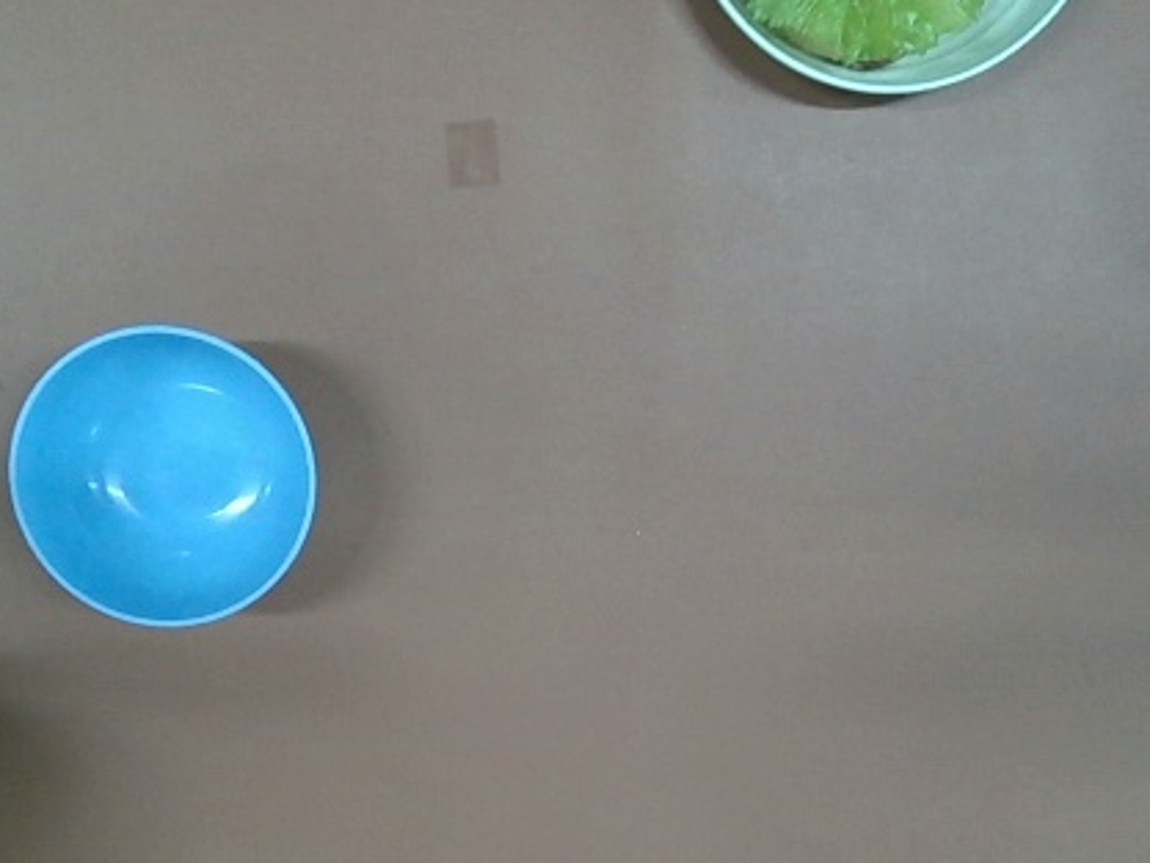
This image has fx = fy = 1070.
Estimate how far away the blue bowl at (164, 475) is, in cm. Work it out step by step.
Actual size ≈ 13.6 cm
Edges: (9, 475), (315, 475)
Size in pixels = 315 - 9 = 306 px
Depth = focal length · actual size / size in pixels = 1070 · 13.6 / 306 = 47.6 cm
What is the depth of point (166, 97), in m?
0.496
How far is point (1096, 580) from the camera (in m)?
0.550
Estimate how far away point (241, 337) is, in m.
0.517
